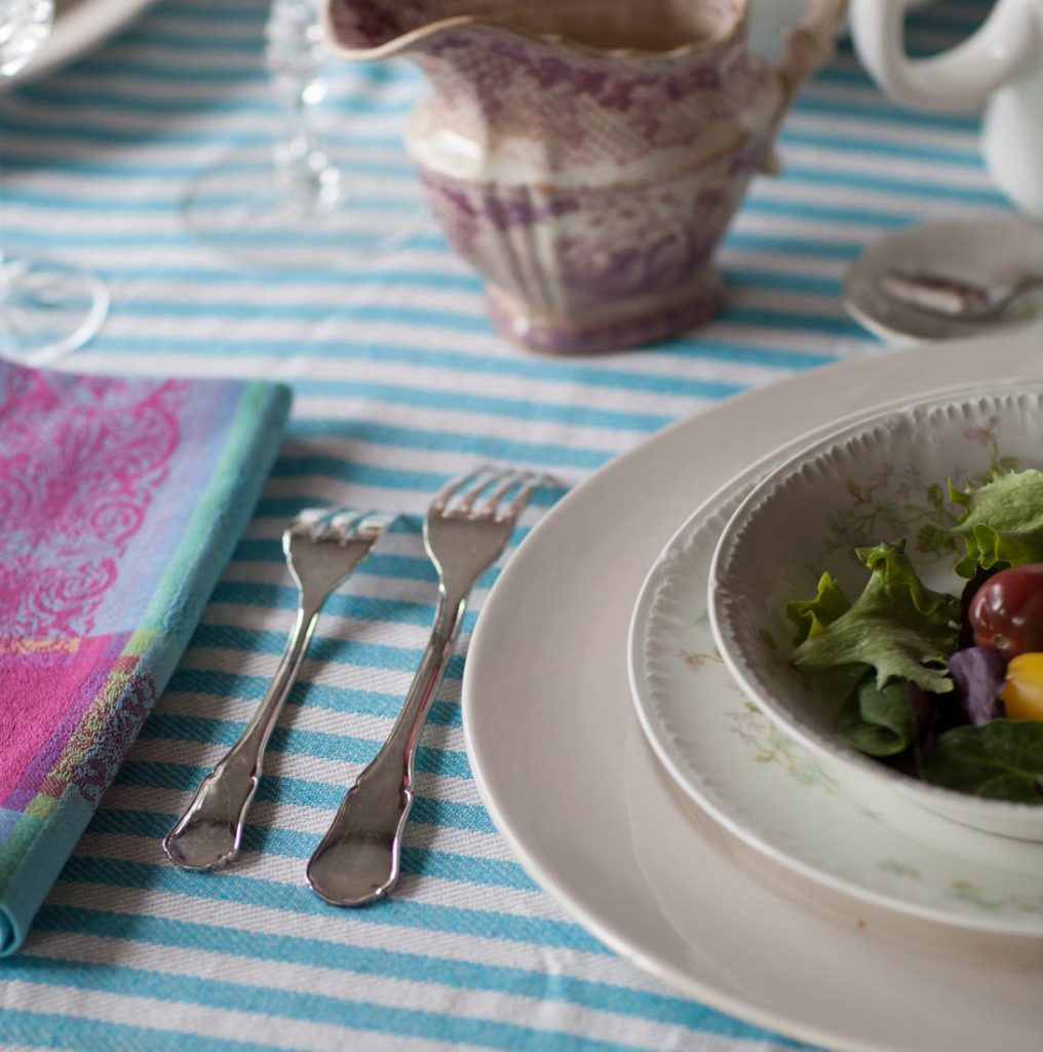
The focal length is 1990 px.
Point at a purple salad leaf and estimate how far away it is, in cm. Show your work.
Location: (979, 682)
Endpoints: (973, 647), (986, 721)
Apparent size = sqrt((986 - 973)^2 + (721 - 647)^2) = 75 px
Physical size ≈ 1.7 cm
Depth = focal length * physical size / apparent size = 1990 * 1.7 / 75 = 45.1 cm
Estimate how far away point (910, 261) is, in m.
0.689
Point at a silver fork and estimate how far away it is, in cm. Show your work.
Location: (392, 767)
Endpoints: (342, 903), (493, 471)
Apparent size = sqrt((493 - 342)^2 + (903 - 471)^2) = 458 px
Physical size ≈ 11.5 cm
Depth = focal length * physical size / apparent size = 1990 * 11.5 / 458 = 50.0 cm
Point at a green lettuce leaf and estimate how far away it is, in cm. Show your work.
Location: (891, 627)
Endpoints: (794, 652), (958, 608)
Apparent size = sqrt((958 - 794)^2 + (652 - 608)^2) = 170 px
Physical size ≈ 3.9 cm
Depth = focal length * physical size / apparent size = 1990 * 3.9 / 170 = 45.7 cm
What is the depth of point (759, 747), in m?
0.446
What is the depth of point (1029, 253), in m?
0.680
